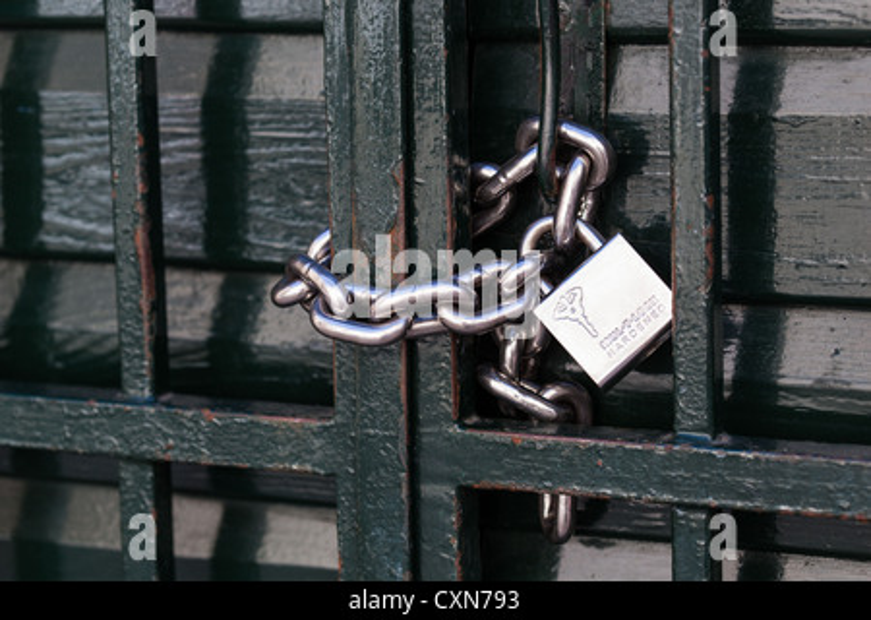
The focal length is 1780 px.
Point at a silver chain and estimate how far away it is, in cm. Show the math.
Position in the image: (469, 289)
Edge pixels: (357, 343), (612, 173)
Size in pixels = √((612 - 357)² + (343 - 173)²) = 306 px
Physical size ≈ 15.8 cm
Distance = focal length × physical size / size in pixels = 1780 × 15.8 / 306 = 91.9 cm
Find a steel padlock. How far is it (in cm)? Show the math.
Position in the image: (608, 309)
Edge pixels: (606, 388), (610, 239)
Size in pixels = √((610 - 606)² + (388 - 239)²) = 149 px
Physical size ≈ 7.6 cm
Distance = focal length × physical size / size in pixels = 1780 × 7.6 / 149 = 90.8 cm
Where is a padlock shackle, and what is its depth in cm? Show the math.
Position in the image: (548, 227)
Edge pixels: (523, 235), (600, 235)
Size in pixels = 600 - 523 = 77 px
Physical size ≈ 4.0 cm
Distance = focal length × physical size / size in pixels = 1780 × 4.0 / 77 = 92.5 cm
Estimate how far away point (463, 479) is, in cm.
93.4
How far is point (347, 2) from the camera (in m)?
0.927
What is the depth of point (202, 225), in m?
1.036
